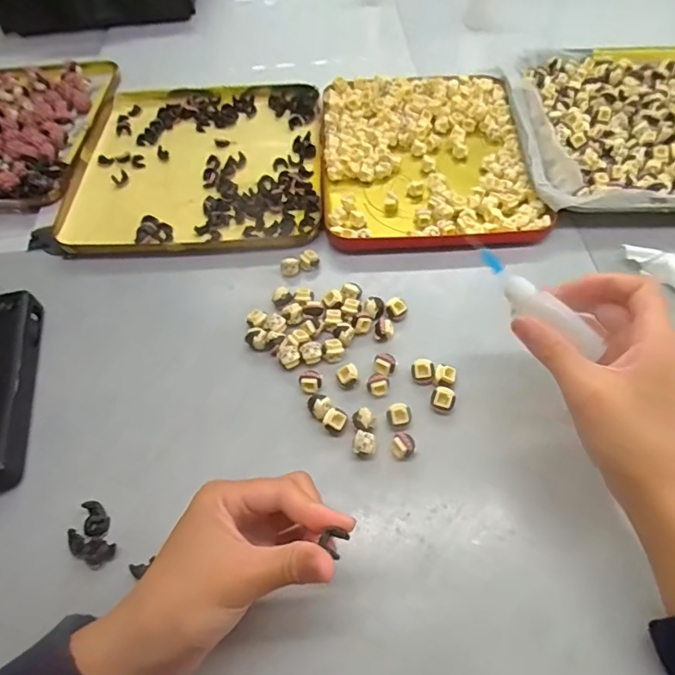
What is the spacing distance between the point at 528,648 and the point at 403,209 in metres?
0.350

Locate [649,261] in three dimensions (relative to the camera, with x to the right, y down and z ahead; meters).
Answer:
(0.252, -0.062, 0.396)

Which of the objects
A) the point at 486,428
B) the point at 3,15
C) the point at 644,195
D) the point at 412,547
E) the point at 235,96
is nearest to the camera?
the point at 412,547

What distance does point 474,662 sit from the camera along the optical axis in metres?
0.266

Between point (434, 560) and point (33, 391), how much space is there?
30.5cm

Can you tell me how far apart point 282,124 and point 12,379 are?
1.185 ft

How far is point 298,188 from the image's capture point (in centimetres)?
46.4

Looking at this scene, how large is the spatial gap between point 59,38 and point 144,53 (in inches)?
4.82

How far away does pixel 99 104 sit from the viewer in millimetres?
555

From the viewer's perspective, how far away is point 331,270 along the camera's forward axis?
0.422 metres

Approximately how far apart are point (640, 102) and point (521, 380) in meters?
0.343

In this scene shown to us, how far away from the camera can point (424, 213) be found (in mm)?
437

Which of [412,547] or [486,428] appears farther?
[486,428]

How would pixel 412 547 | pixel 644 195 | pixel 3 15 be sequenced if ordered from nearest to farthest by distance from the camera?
1. pixel 412 547
2. pixel 644 195
3. pixel 3 15

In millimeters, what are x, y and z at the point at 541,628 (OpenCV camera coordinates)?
(113, 160, 271)

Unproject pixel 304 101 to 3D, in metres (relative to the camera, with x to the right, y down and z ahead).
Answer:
(-0.036, -0.258, 0.536)

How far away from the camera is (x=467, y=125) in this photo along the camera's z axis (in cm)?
51.1

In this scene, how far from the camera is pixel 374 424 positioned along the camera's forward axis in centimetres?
33.8

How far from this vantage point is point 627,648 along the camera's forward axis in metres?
0.260

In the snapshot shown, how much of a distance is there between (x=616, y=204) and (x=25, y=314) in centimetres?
48.6

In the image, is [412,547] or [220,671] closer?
[220,671]

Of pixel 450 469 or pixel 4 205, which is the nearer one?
pixel 450 469

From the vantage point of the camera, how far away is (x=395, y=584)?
286 mm
